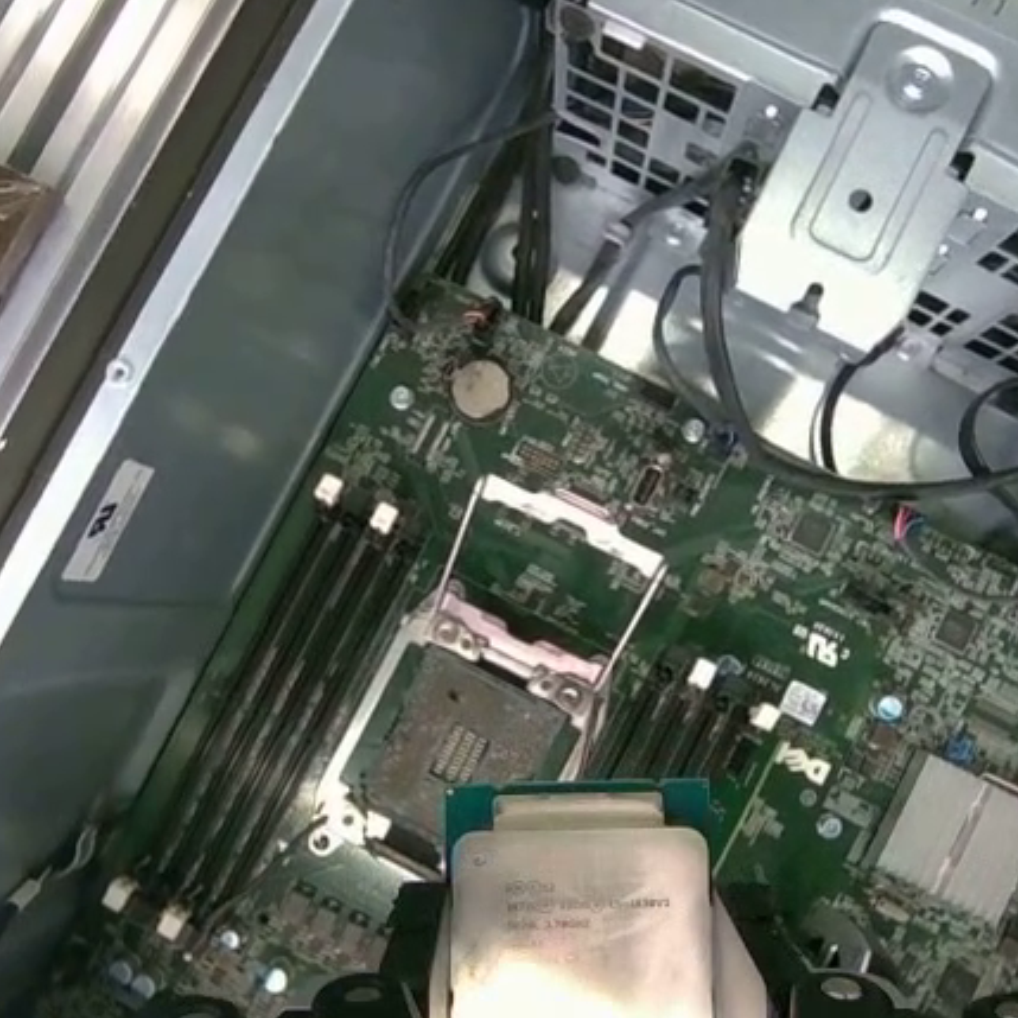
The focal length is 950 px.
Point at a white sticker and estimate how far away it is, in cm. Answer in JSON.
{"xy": [112, 516], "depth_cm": 21.4}
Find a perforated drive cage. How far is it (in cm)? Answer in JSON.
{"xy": [1014, 302], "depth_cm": 28.8}
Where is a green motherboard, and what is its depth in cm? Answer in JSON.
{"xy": [886, 713], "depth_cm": 30.9}
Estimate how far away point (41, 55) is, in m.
0.36
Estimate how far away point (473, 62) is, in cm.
29.0
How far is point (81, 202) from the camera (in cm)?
35.5
